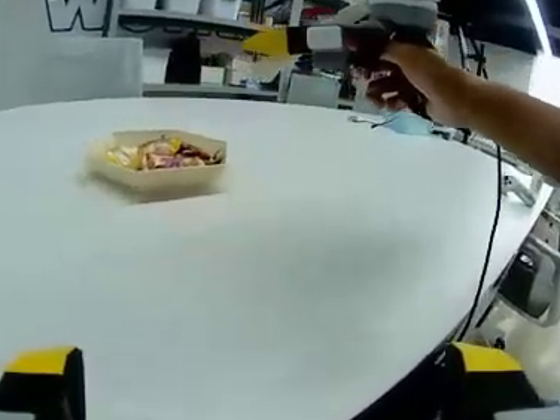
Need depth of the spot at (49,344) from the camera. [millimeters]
139 mm
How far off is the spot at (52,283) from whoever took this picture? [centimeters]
18.4 cm
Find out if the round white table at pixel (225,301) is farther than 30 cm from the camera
No
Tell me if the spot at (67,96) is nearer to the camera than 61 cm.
No
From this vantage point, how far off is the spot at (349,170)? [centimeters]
57.5 cm
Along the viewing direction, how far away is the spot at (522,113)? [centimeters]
20.3 cm
